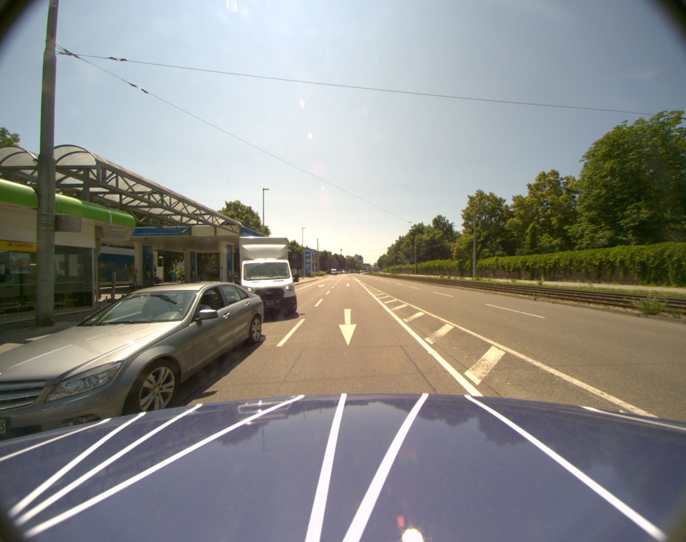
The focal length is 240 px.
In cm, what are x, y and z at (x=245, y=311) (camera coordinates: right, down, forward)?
(-207, 78, 504)

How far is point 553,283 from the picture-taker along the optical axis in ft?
74.6

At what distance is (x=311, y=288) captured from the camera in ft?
80.7

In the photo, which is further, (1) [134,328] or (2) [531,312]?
(2) [531,312]

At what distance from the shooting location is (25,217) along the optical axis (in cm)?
730

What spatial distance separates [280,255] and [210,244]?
803 inches

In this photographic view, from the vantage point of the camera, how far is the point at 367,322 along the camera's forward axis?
7.74 metres

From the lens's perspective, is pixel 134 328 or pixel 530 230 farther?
pixel 530 230

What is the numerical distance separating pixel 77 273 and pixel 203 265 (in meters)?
43.1

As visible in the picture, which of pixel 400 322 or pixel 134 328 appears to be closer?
pixel 134 328

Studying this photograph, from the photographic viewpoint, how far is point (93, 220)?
26.9 feet

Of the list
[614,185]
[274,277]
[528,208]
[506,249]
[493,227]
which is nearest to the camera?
[274,277]

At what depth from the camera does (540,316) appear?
27.4ft

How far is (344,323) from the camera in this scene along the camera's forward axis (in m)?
7.72

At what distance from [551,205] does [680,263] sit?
815 inches

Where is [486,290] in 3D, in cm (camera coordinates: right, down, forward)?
(1071, 130, 1817)

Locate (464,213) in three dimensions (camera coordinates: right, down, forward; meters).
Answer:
(22.76, -11.37, 45.45)

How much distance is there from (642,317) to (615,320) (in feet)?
2.27

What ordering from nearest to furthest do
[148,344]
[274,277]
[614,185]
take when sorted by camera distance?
1. [148,344]
2. [274,277]
3. [614,185]

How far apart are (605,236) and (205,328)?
3011 cm

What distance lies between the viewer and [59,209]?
23.8 feet

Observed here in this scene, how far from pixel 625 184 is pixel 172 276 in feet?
178

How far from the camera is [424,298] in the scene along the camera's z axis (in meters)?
13.5
